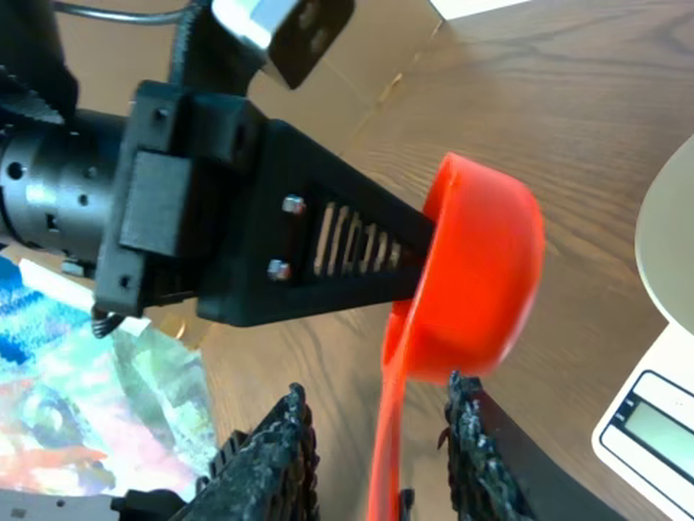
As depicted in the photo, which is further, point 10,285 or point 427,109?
point 10,285

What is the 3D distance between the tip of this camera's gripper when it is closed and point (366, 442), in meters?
0.381

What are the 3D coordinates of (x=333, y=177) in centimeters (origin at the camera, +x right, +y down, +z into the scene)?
(-0.4, -2.6, 14.7)

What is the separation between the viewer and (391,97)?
879 millimetres

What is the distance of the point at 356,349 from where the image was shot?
539 millimetres

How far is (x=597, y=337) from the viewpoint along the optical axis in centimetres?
33.0

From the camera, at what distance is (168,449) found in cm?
99.3

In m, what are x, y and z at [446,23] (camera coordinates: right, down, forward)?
(0.188, -0.447, 0.874)

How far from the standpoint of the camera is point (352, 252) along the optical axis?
156 mm

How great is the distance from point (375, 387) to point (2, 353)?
719 mm

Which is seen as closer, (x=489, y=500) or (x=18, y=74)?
(x=489, y=500)

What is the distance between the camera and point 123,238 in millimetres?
122

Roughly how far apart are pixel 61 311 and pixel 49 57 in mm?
821

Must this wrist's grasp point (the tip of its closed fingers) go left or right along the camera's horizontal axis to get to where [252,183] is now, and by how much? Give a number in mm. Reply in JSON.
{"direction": "left", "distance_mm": 31}

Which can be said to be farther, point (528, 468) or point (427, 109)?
point (427, 109)

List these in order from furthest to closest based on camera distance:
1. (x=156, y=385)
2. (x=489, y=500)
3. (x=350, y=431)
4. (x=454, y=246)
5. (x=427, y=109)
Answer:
(x=156, y=385), (x=427, y=109), (x=350, y=431), (x=454, y=246), (x=489, y=500)

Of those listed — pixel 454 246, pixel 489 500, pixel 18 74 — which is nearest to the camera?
pixel 489 500

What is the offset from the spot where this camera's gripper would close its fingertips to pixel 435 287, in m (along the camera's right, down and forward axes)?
(0.019, -0.028, 0.020)

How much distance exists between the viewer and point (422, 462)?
38.9cm

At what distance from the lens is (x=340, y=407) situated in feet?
1.665

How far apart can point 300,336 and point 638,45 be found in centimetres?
52.0

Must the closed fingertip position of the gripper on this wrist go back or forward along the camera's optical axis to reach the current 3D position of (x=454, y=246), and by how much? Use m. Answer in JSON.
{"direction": "forward", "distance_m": 0.019}

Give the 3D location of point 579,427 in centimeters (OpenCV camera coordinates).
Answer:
(15.6, 11.2, 30.7)

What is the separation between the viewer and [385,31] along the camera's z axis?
86.1 cm

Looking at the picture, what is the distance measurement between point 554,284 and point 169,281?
13.08 inches

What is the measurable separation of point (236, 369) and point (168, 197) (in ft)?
2.189
